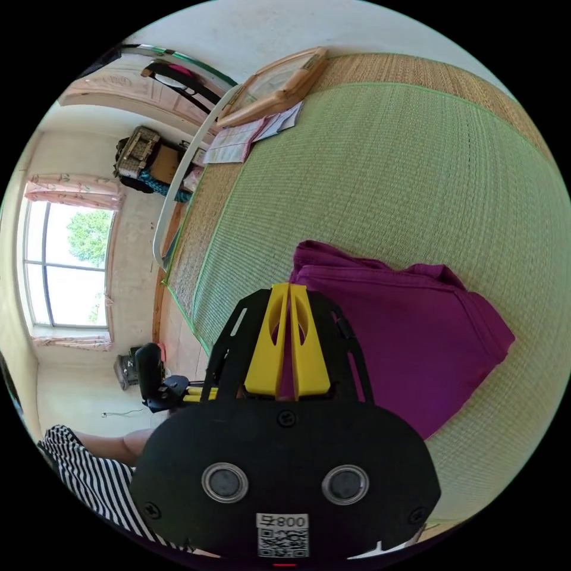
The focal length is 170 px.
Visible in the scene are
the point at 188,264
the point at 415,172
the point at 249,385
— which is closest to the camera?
the point at 249,385

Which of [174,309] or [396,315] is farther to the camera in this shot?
[174,309]

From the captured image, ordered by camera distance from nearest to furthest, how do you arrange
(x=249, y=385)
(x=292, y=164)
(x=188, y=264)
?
(x=249, y=385) < (x=292, y=164) < (x=188, y=264)

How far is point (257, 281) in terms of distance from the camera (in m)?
0.285

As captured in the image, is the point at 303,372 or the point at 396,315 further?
the point at 396,315

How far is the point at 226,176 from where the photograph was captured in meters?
0.386

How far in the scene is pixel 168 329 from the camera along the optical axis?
2161 mm

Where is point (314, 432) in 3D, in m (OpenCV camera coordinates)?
(0.008, 0.044, 0.041)

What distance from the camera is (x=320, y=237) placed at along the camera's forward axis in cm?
22.1

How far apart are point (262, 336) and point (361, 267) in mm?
131

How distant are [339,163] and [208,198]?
40.8cm

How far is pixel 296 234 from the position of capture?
244mm

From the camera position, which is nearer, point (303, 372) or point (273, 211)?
point (303, 372)

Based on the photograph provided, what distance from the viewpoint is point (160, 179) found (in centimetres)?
119.5

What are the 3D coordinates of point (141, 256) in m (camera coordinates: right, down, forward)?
(-2.181, -0.528, 1.891)

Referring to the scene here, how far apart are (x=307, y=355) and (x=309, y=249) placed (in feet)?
0.515

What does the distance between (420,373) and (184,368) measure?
2447mm

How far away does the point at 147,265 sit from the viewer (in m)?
2.012

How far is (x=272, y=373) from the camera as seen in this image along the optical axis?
6.5 cm

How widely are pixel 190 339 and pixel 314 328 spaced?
2.051 meters

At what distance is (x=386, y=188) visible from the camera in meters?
0.165

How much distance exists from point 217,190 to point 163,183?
1691 millimetres

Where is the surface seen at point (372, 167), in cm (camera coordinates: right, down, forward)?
(11.7, -17.2, 17.4)
